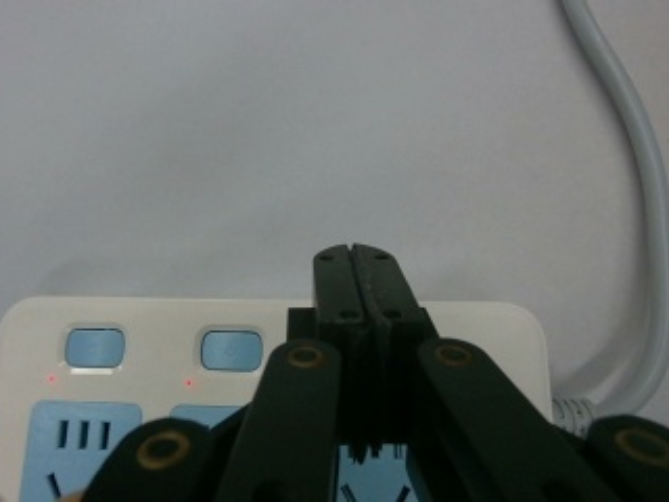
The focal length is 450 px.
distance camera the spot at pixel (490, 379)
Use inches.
2.6 in
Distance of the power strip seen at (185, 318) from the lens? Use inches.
5.3 in
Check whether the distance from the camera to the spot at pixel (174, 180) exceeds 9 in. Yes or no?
no
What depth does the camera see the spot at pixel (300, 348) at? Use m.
0.074 m
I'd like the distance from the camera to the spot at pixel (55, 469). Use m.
0.126 m
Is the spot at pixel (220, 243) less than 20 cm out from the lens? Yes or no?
yes
